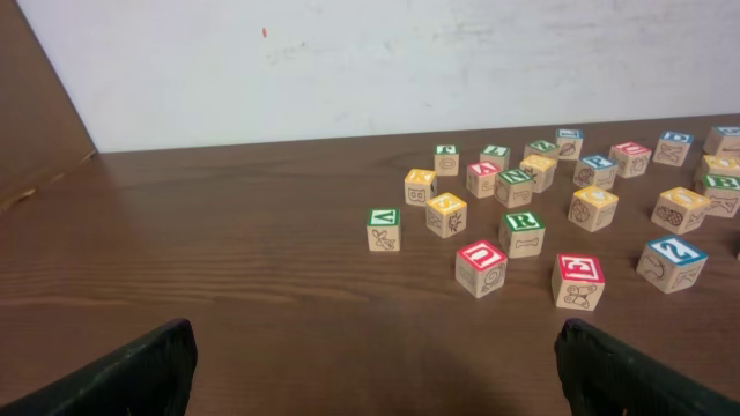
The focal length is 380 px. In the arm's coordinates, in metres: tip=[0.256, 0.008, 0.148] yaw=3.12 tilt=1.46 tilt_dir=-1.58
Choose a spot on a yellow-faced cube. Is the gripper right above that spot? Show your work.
Yellow-faced cube: pixel (682, 206)
Where the gripper would land: below the picture
Offset right in the picture ~ 0.270 m
Offset up in the picture ~ 0.224 m
Picture right, in the arm's axes = (cos(yaw), sin(yaw)) = (cos(3.12), sin(3.12)) = (-1.000, 0.022)
Picture up, in the arm's axes = (-sin(yaw), cos(yaw)) = (-0.022, -1.000)
Move = offset right * picture right + offset up * picture up = 0.270 * (-1.000, 0.022) + 0.224 * (-0.022, -1.000) = (-0.275, -0.218) m
New position = tip + move = (0.256, 0.008) + (-0.275, -0.218) = (-0.019, -0.210) m
Distance to move = sqrt((-0.275)**2 + (-0.218)**2) = 0.351 m
Lined up (within 0.02 m)? 0.351 >= 0.02, so no
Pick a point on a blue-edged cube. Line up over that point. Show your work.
Blue-edged cube: pixel (672, 260)
Where the gripper would land: below the picture
Offset right in the picture ~ 0.218 m
Offset up in the picture ~ 0.156 m
Picture right, in the arm's axes = (cos(yaw), sin(yaw)) = (cos(3.12), sin(3.12)) = (-1.000, 0.022)
Picture up, in the arm's axes = (-sin(yaw), cos(yaw)) = (-0.022, -1.000)
Move = offset right * picture right + offset up * picture up = 0.218 * (-1.000, 0.022) + 0.156 * (-0.022, -1.000) = (-0.221, -0.151) m
New position = tip + move = (0.256, 0.008) + (-0.221, -0.151) = (0.035, -0.143) m
Distance to move = sqrt((-0.221)**2 + (-0.151)**2) = 0.268 m
Already lined up (within 0.02 m)? 0.268 >= 0.02, so no
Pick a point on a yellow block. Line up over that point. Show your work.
Yellow block: pixel (592, 194)
Where the gripper would land: below the picture
Offset right in the picture ~ 0.204 m
Offset up in the picture ~ 0.252 m
Picture right, in the arm's axes = (cos(yaw), sin(yaw)) = (cos(3.12), sin(3.12)) = (-1.000, 0.022)
Picture up, in the arm's axes = (-sin(yaw), cos(yaw)) = (-0.022, -1.000)
Move = offset right * picture right + offset up * picture up = 0.204 * (-1.000, 0.022) + 0.252 * (-0.022, -1.000) = (-0.210, -0.248) m
New position = tip + move = (0.256, 0.008) + (-0.210, -0.248) = (0.046, -0.240) m
Distance to move = sqrt((-0.210)**2 + (-0.248)**2) = 0.325 m
Already lined up (within 0.02 m)? 0.325 >= 0.02, so no
